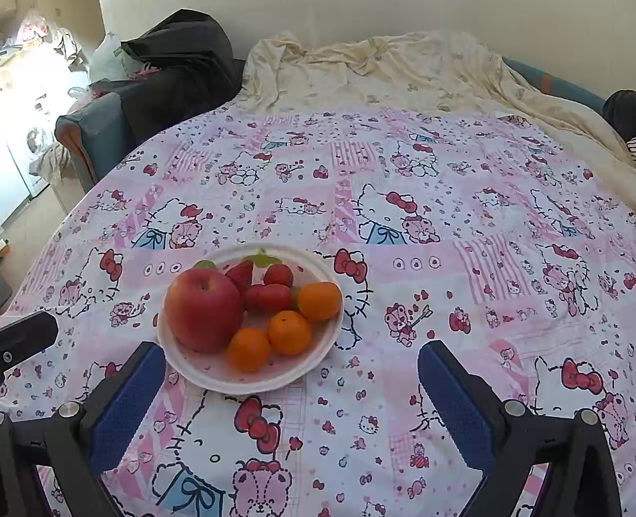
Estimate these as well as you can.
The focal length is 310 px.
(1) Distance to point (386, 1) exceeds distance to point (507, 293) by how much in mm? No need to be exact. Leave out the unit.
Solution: 795
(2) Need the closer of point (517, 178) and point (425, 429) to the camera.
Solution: point (425, 429)
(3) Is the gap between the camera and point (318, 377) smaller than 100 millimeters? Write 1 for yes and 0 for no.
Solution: 0
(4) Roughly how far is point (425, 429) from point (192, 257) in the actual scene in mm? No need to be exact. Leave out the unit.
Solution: 334
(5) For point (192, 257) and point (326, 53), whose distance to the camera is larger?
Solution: point (326, 53)
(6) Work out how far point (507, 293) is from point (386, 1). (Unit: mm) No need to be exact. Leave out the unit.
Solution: 1529
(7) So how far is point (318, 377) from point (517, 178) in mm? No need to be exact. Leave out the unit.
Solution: 524
